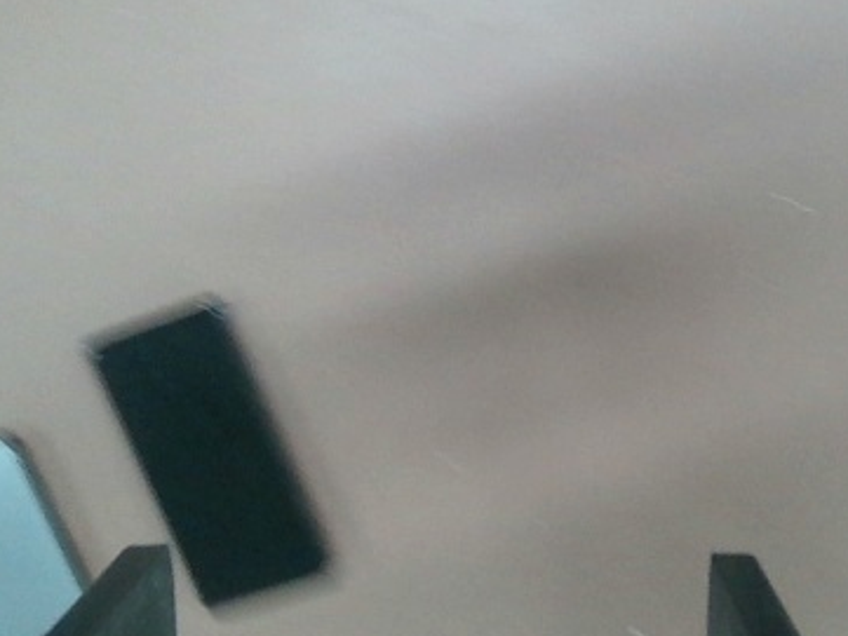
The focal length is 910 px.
[request] gripper pushed 0.1 metres where it points... still short of the phone?
[reply] Yes.
[request] Is the phone on the gripper's right or left side?
[reply] Left.
